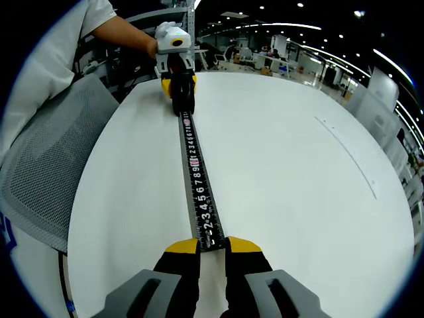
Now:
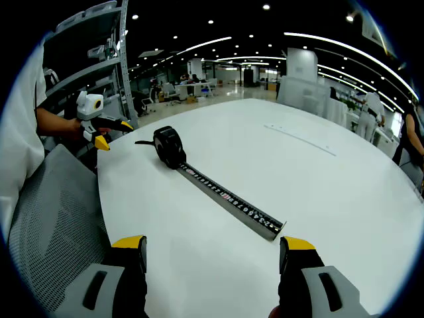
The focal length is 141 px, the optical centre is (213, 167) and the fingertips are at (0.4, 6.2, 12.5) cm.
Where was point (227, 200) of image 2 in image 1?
[191, 167]
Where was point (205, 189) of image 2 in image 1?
[185, 145]
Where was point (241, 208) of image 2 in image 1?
[196, 185]
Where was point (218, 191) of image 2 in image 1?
[192, 152]
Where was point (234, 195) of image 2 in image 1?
[203, 166]
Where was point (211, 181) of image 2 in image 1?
[196, 140]
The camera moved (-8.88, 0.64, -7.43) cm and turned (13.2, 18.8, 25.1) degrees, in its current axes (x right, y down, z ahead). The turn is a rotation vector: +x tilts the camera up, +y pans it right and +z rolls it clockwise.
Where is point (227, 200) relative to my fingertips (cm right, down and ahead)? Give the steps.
Match in image 1: (191, 167)
Lens distortion: small
Corrected for the turn = (191, 167) rotated by (-13.2, -18.8, -25.1) degrees = (149, 223)
Disparity in x = 149 − 227 = -78 px
Pixels from centre = 149 − 213 = -64 px
Depth = (focal length × move right − pixels from centre × move ahead) / disparity = (141 × (-8.88) − (-64) × (-7.43)) / (-78) = (-1252.08 − 475.52) / (-78) = -1727.6 / (-78) = 22.1 cm
Right of the camera = (x − centre x) × depth / focal length = (227 − 213) × 22.1 / 141 = 2.2 cm
Down from the camera = (y − centre y) × depth / focal length = (200 − 167) × 22.1 / 141 = 5.2 cm
From the fingertips = (right, down, depth) − fingertips = (2.2, 5.2, 22.1) − (0.4, 6.2, 12.5) = (1.8, -1.0, 9.6) cm
Between the fingers? no
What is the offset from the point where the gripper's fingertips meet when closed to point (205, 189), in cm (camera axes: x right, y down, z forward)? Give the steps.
Match in image 1: (185, 145)
Lens distortion: small
Corrected for the turn = (185, 145) rotated by (-13.2, -18.8, -25.1) degrees = (132, 203)
Disparity in x = 132 − 205 = -73 px
Pixels from centre = 132 − 213 = -81 px
Depth = (focal length × move right − pixels from centre × move ahead) / disparity = (141 × (-8.88) − (-81) × (-7.43)) / (-73) = (-1252.08 − 601.83) / (-73) = -1853.91 / (-73) = 25.4 cm
Right of the camera = (x − centre x) × depth / focal length = (205 − 213) × 25.4 / 141 = -1.4 cm
Down from the camera = (y − centre y) × depth / focal length = (189 − 167) × 25.4 / 141 = 4.0 cm
From the fingertips = (right, down, depth) − fingertips = (-1.4, 4.0, 25.4) − (0.4, 6.2, 12.5) = (-1.8, -2.2, 12.9) cm
Between the fingers? no
